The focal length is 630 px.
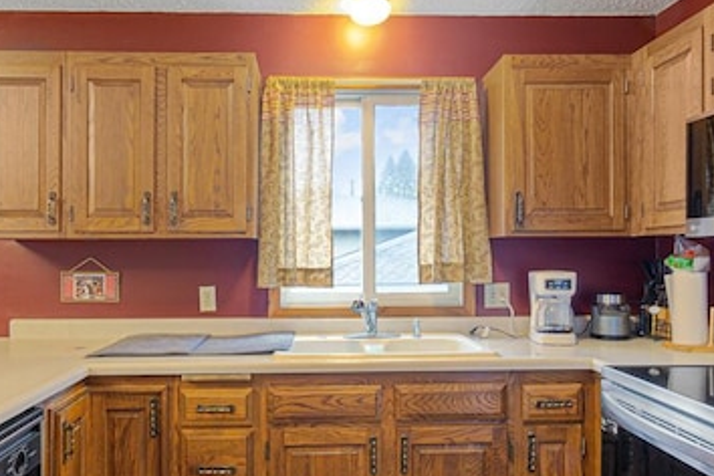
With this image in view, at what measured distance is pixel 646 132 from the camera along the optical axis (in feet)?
8.54

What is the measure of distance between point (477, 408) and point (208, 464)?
97 cm

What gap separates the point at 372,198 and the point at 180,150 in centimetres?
92

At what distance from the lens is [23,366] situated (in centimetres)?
204

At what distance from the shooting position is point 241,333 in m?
2.81

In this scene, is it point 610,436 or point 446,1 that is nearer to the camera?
point 610,436

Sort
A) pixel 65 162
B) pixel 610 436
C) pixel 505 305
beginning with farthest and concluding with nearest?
pixel 505 305 → pixel 65 162 → pixel 610 436

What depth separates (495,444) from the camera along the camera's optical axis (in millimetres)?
2199

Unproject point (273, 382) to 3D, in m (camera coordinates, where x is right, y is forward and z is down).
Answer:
(-0.30, 2.16, 0.51)

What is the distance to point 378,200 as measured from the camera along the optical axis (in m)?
2.99

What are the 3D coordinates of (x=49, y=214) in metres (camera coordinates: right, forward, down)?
(-1.22, 2.45, -0.09)

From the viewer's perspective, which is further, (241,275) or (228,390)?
(241,275)

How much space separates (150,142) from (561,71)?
1689 mm

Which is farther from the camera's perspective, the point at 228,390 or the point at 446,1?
the point at 446,1

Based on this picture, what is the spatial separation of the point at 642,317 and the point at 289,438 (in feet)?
5.56

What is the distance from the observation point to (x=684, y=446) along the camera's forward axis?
1574 millimetres

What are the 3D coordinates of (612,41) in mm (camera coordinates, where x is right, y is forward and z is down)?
(1179, 3079, -900)

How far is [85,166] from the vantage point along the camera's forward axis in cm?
248

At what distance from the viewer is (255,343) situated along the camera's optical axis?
2.49m

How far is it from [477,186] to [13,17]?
7.23 ft

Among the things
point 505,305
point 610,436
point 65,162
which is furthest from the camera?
point 505,305

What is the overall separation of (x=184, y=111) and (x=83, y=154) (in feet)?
1.42

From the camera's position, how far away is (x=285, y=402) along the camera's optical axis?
2155 millimetres
